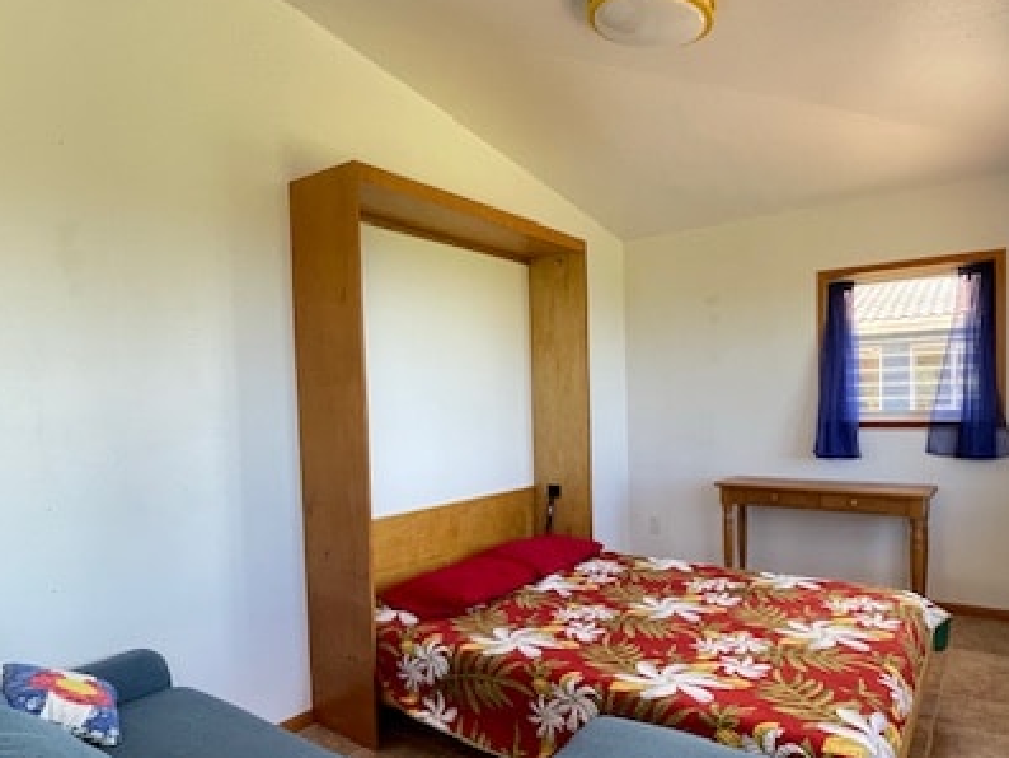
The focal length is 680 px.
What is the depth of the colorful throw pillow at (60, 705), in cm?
168.7
